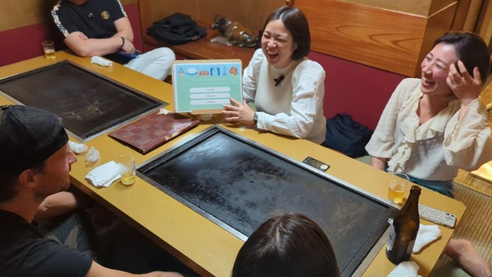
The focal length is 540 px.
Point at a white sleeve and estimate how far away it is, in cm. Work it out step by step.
Pixel: (389, 122)
Edges: (374, 156), (407, 79)
Apparent size = √((407 - 374)² + (156 - 79)²) = 84 px
Actual size ≈ 31.0 cm
Distance = focal length × actual size / apparent size = 540 × 31.0 / 84 = 199.3 cm
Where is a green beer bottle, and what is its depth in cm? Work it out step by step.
Pixel: (404, 230)
Edges: (395, 263), (417, 185)
Apparent size = √((417 - 395)² + (263 - 185)²) = 81 px
Actual size ≈ 22.0 cm
Distance = focal length × actual size / apparent size = 540 × 22.0 / 81 = 146.7 cm
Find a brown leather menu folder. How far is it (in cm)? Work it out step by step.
Pixel: (153, 131)
Edges: (111, 137), (197, 120)
Apparent size = √((197 - 111)² + (137 - 120)²) = 88 px
Actual size ≈ 31.2 cm
Distance = focal length × actual size / apparent size = 540 × 31.2 / 88 = 191.5 cm
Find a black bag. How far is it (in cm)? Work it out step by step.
Pixel: (177, 30)
Edges: (147, 30), (206, 30)
Apparent size = 206 - 147 = 59 px
Actual size ≈ 37.7 cm
Distance = focal length × actual size / apparent size = 540 × 37.7 / 59 = 345.1 cm
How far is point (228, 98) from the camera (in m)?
2.014
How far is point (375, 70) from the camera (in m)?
2.481
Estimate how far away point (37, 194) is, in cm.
144.7
